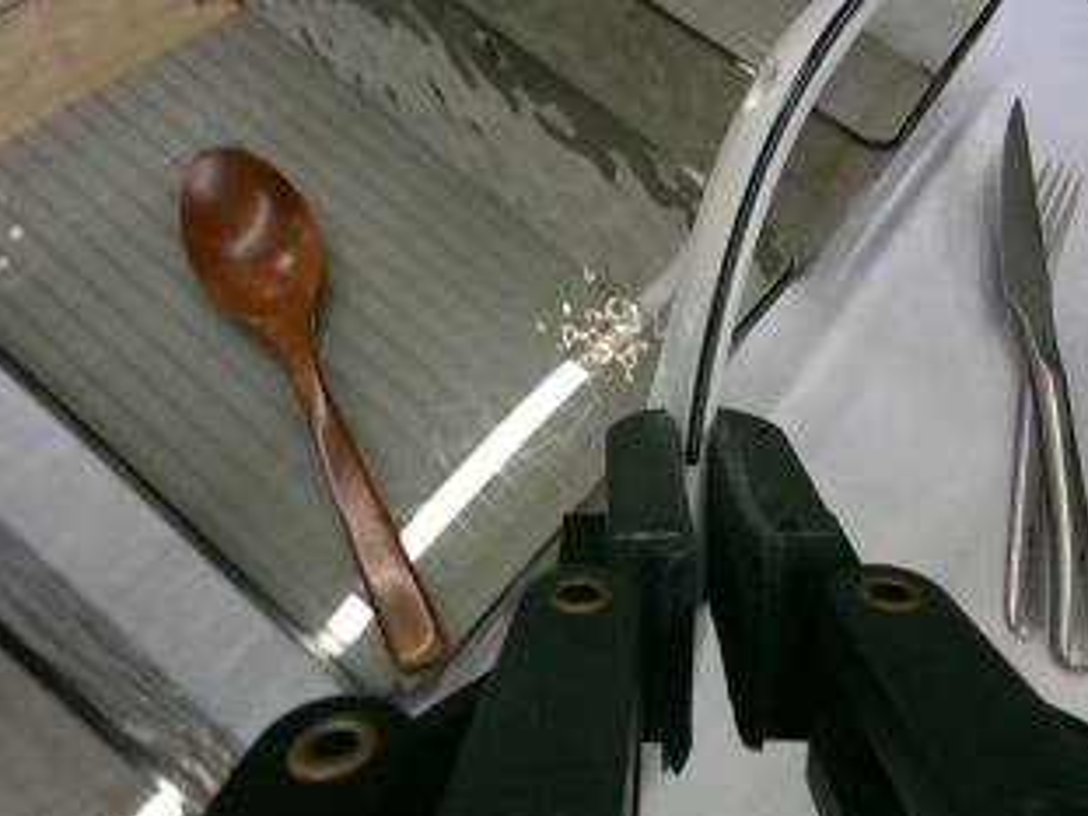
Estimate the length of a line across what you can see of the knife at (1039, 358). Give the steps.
Real span ≈ 21.8 cm
Edges: (1007, 122), (1083, 670)
Apparent span = √((1083 − 1007)² + (670 − 122)²) = 553 px
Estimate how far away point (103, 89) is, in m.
0.275
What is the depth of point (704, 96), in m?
0.248
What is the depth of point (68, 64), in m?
0.268
